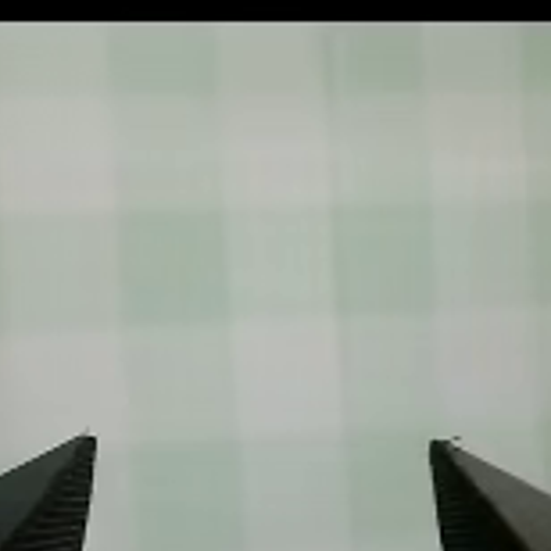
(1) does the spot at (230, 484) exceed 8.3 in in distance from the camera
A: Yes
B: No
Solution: A: Yes
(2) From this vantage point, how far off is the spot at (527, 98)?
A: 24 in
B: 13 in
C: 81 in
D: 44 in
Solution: B: 13 in
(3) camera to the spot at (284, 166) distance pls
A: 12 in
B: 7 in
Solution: A: 12 in
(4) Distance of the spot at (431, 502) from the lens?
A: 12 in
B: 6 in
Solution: A: 12 in
